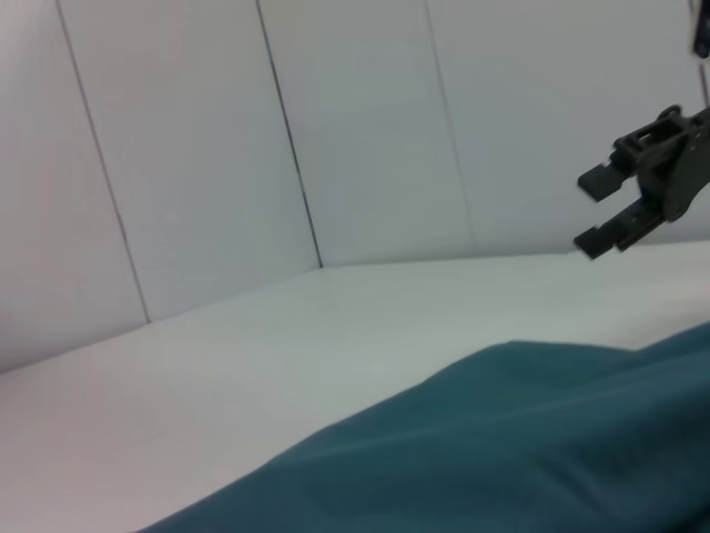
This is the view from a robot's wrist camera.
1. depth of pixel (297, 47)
129.2 cm
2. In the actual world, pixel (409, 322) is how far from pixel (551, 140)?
39.0 cm
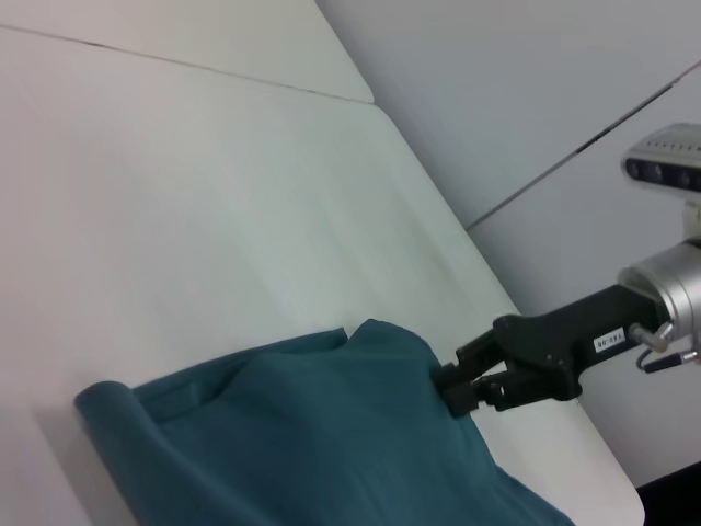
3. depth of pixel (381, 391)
44.5 cm
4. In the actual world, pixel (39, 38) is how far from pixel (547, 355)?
39.4 cm
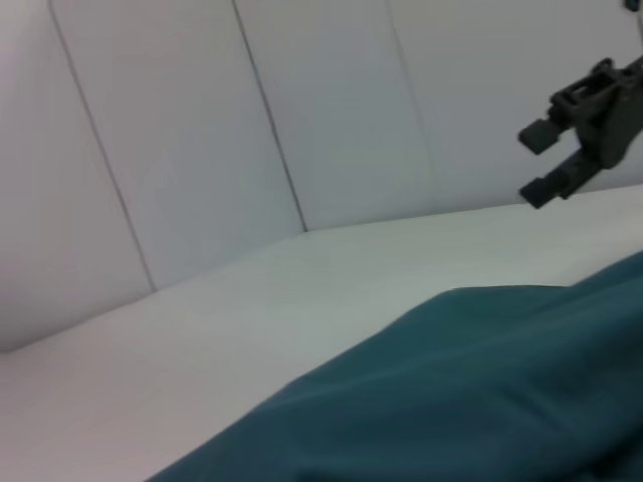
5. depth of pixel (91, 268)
111.0 cm
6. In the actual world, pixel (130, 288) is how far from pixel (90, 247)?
10.3 cm
